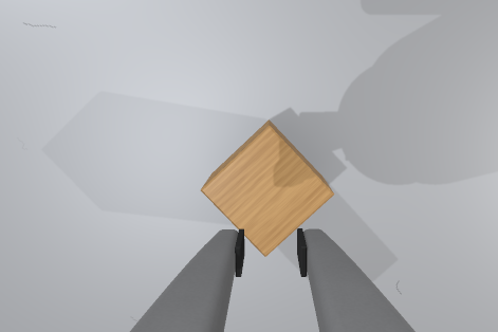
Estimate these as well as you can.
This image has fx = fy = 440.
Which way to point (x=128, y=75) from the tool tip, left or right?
left
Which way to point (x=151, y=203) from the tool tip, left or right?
left
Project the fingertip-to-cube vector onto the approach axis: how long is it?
approx. 2.9 inches
